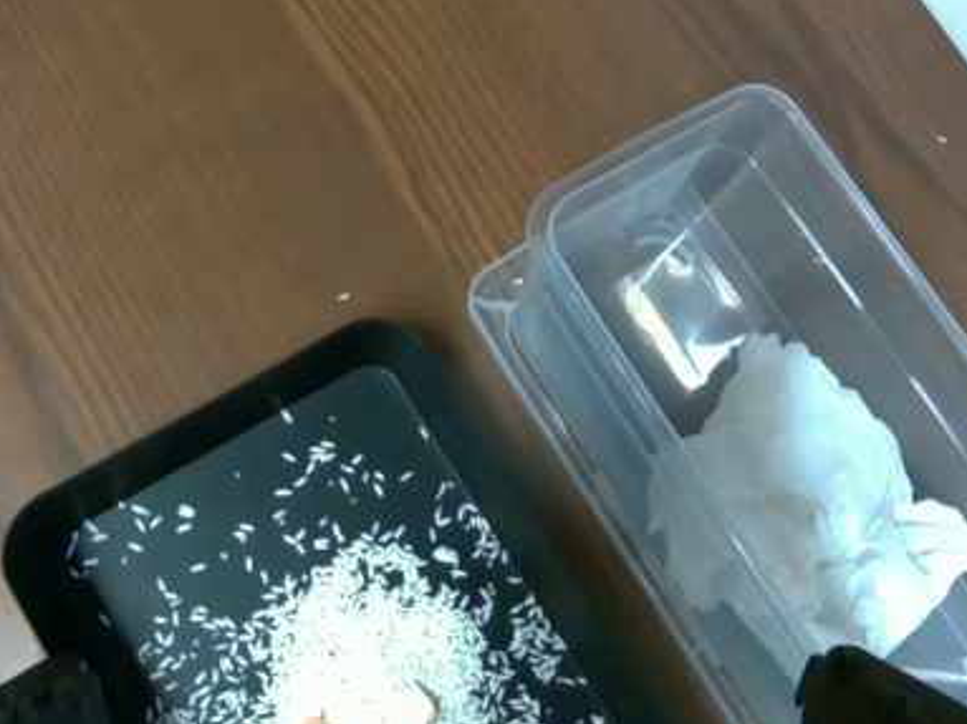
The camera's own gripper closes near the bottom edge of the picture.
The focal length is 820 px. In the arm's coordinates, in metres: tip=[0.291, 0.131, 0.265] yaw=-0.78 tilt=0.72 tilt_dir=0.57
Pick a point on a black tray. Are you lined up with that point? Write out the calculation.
Black tray: at (395, 404)
Going straight down, the gripper lands at: (322, 626)
Offset right in the picture ≈ 0.029 m
Offset up in the picture ≈ 0.102 m
Picture right, in the arm's axes = (cos(yaw), sin(yaw)) = (cos(-0.78), sin(-0.78)) = (0.711, -0.703)
Picture up, in the arm's axes = (-sin(yaw), cos(yaw)) = (0.703, 0.711)
Move = offset right × picture right + offset up × picture up = 0.029 × (0.711, -0.703) + 0.102 × (0.703, 0.711) = (0.092, 0.052) m
New position = tip + move = (0.291, 0.131) + (0.092, 0.052) = (0.383, 0.183) m
Distance to move = √(0.092² + 0.052²) = 0.106 m
Lined up (within 0.02 m)? 0.106 ≥ 0.02, so no
